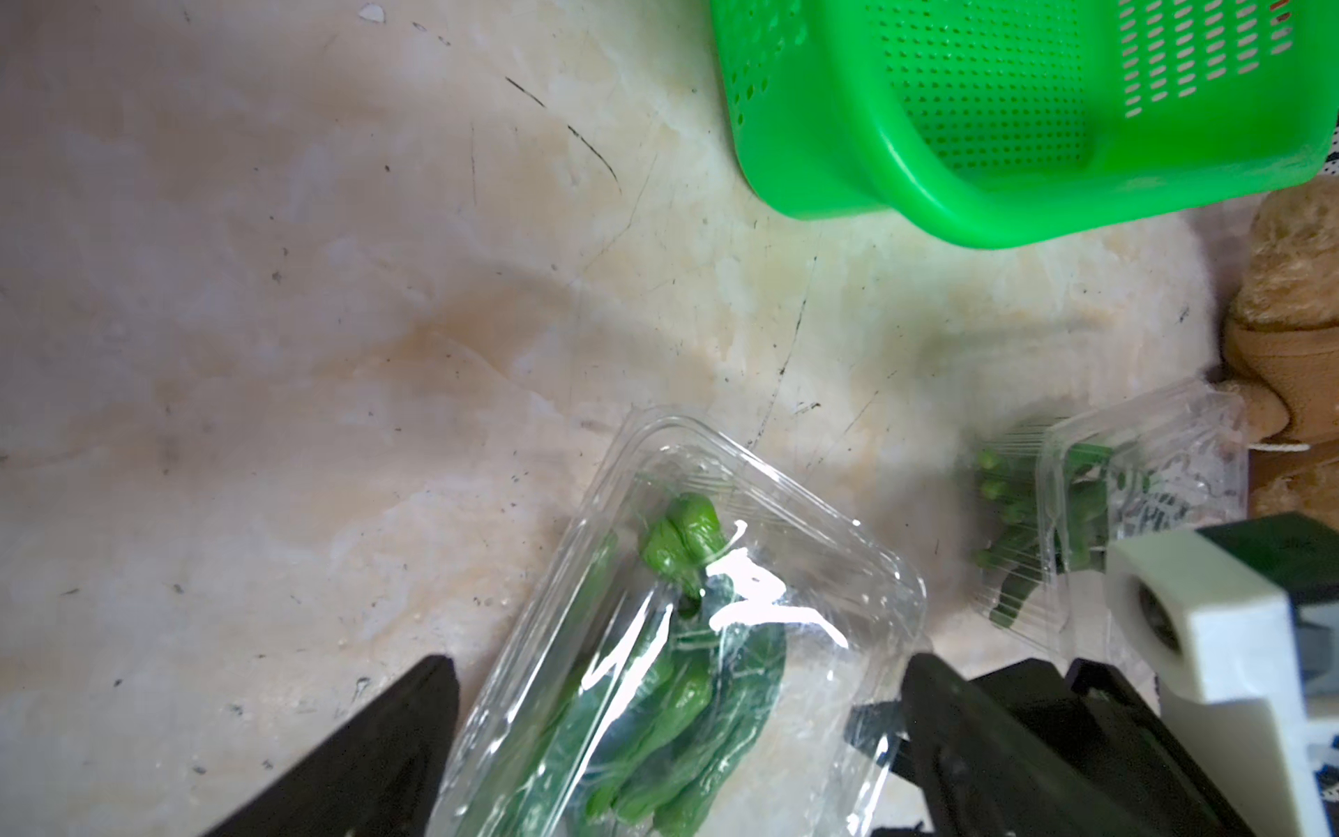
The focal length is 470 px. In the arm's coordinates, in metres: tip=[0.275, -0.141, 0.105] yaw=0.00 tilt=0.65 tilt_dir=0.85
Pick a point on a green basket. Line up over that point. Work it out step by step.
Green basket: at (1020, 120)
Going straight down, the gripper lands at: (566, 555)
Gap right in the image ≈ 0.274 m
Gap up in the image ≈ 0.218 m
Image right, in the arm's axes = (cos(yaw), sin(yaw)) = (cos(0.00), sin(0.00)) = (1.000, 0.000)
Image up, in the arm's axes = (-sin(yaw), cos(yaw)) = (0.000, 1.000)
Move = gap right × image right + gap up × image up = 0.274 × (1.000, 0.000) + 0.218 × (0.000, 1.000) = (0.274, 0.218) m
Goal = tip + move = (0.275, -0.141) + (0.274, 0.218) = (0.549, 0.077) m
Length of the move = √(0.274² + 0.218²) = 0.350 m
Lined up already (within 0.02 m)? 0.350 ≥ 0.02, so no
